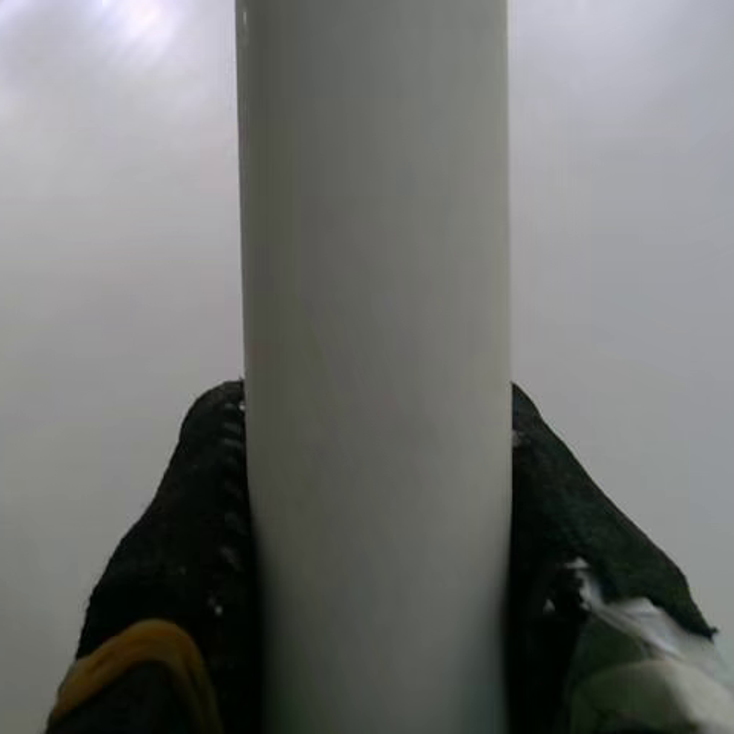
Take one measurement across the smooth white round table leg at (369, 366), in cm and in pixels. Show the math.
Physical size ≈ 2.7 cm
Edges: (245, 368), (509, 365)
Apparent size = √((509 − 245)² + (368 − 365)²) = 264 px
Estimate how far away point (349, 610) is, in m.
0.06
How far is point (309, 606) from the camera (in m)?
0.06
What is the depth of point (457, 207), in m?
0.06
